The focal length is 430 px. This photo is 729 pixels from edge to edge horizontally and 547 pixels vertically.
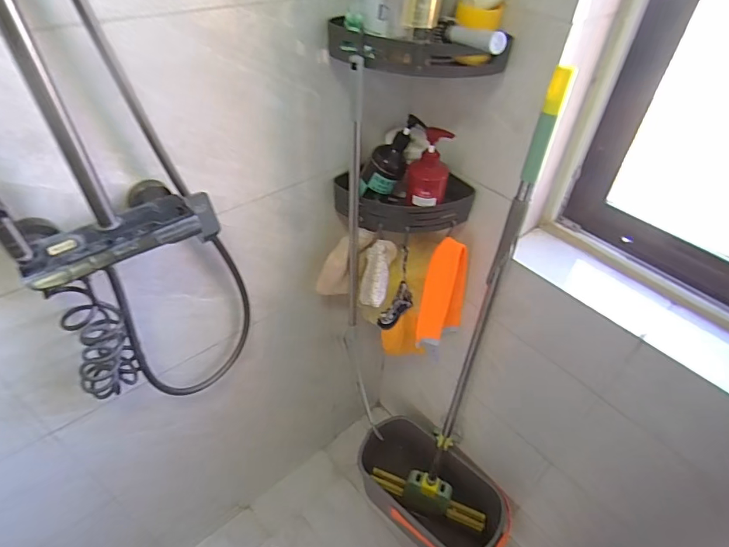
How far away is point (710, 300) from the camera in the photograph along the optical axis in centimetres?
79.7

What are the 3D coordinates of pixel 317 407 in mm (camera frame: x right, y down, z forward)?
(-152, 438, 1429)

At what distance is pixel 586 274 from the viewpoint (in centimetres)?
101.7

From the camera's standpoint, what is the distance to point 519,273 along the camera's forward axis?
0.883m

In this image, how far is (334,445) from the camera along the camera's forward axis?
5.135ft

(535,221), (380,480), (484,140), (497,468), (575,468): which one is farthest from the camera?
(380,480)

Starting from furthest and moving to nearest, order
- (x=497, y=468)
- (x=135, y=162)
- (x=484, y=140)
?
(x=497, y=468)
(x=484, y=140)
(x=135, y=162)

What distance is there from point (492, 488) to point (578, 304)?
0.756 m

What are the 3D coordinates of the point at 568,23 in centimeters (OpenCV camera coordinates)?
(29.1, -35.7, 61.1)

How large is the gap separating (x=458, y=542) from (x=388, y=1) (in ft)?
4.728

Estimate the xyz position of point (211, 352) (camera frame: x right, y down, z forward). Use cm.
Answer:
(-32.1, 16.5, 92.4)

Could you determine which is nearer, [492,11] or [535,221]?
[492,11]

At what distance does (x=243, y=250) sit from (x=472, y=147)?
0.493m

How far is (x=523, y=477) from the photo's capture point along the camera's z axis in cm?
119.1

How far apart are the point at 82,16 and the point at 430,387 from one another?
123.5 cm

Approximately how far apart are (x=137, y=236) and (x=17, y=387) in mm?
341

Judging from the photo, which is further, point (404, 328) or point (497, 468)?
point (497, 468)

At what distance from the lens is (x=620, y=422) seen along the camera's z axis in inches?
33.50

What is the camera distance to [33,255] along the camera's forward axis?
0.537 metres

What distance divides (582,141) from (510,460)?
0.864m

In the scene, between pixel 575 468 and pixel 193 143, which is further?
pixel 575 468

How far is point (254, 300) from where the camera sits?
0.925 meters

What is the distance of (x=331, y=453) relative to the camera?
1.547m
